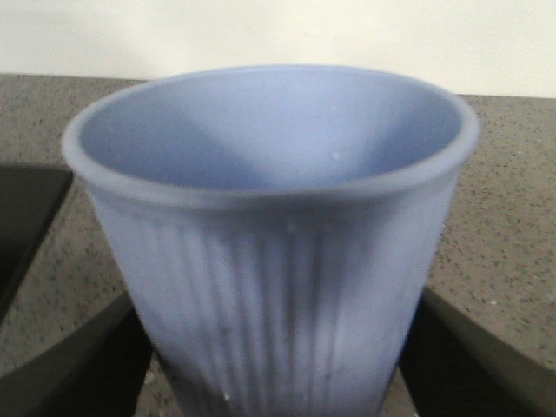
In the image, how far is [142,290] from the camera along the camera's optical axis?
0.238 ft

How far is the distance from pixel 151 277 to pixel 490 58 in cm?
35.0

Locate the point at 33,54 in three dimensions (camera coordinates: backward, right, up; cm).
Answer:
(-33.7, -19.5, 11.4)

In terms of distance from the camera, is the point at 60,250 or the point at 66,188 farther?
the point at 66,188

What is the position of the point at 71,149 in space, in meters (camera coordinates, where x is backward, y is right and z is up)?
(-0.070, -0.034, 0.008)

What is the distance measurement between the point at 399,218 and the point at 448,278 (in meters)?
0.182

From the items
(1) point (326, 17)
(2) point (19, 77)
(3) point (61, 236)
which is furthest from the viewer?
(2) point (19, 77)

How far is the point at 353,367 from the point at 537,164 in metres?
0.265

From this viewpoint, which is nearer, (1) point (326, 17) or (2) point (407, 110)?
(2) point (407, 110)

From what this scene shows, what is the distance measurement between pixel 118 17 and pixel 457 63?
26.2 cm

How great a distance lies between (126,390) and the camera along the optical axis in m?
0.091

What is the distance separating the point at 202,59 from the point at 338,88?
0.851 feet

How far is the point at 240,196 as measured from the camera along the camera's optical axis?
2.13 inches

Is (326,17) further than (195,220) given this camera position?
Yes

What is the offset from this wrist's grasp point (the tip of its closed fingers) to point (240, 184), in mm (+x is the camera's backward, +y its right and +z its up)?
(-2, -12, 36)

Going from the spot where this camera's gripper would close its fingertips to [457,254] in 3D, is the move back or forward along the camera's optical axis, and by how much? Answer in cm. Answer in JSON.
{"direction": "forward", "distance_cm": 11.7}

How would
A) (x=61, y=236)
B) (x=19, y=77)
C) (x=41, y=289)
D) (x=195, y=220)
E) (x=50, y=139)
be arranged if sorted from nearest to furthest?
(x=195, y=220) → (x=41, y=289) → (x=61, y=236) → (x=50, y=139) → (x=19, y=77)

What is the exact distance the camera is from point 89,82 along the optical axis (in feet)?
1.100

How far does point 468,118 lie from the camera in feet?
0.250

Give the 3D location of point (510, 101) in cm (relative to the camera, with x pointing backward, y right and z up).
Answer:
(-33.0, 17.6, 7.6)

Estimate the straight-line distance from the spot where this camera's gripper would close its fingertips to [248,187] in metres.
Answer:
0.037

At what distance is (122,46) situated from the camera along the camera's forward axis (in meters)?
0.332

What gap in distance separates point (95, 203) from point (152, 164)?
0.118 ft

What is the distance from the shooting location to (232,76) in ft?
0.355

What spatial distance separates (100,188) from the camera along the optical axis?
0.199 feet

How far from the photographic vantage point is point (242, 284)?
6.2 centimetres

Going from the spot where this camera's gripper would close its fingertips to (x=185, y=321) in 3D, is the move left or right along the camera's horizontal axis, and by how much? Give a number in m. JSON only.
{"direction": "left", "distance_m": 0.017}
